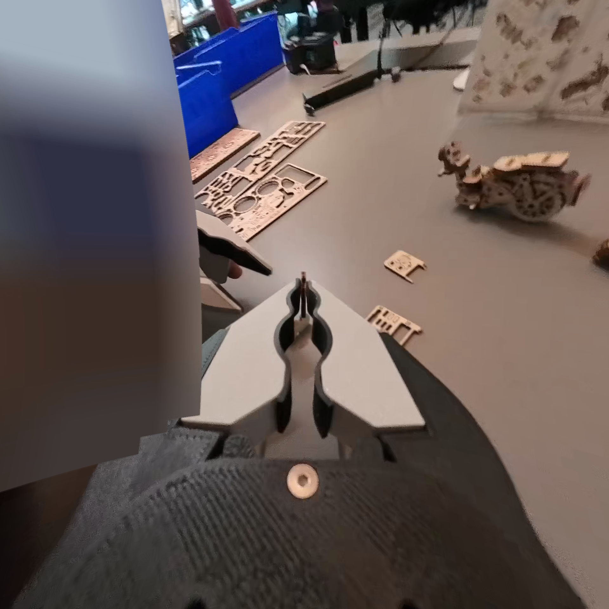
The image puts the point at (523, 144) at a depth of 269 mm.
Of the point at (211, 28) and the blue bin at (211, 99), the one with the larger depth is the point at (211, 28).
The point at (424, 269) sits 217 mm from the camera.
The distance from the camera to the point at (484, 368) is 163 mm.
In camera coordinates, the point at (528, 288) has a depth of 183 mm.
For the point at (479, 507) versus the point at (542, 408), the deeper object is the point at (542, 408).
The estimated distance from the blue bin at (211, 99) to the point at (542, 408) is 667 mm.
